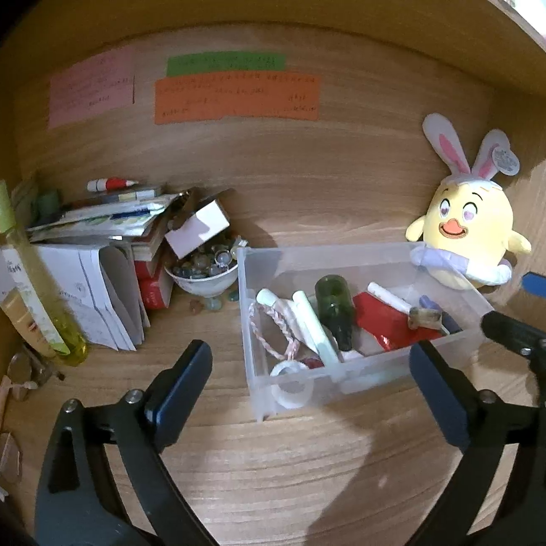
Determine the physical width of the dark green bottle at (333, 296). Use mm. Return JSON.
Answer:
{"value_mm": 39}
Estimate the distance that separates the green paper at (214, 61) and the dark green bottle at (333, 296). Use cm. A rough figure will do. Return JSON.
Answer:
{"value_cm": 32}
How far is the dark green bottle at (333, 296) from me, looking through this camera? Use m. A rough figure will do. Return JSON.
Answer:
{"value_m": 0.28}
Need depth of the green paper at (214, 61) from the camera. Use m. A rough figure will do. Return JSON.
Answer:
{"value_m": 0.21}
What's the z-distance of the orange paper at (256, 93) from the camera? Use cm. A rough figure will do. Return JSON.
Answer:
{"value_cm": 26}
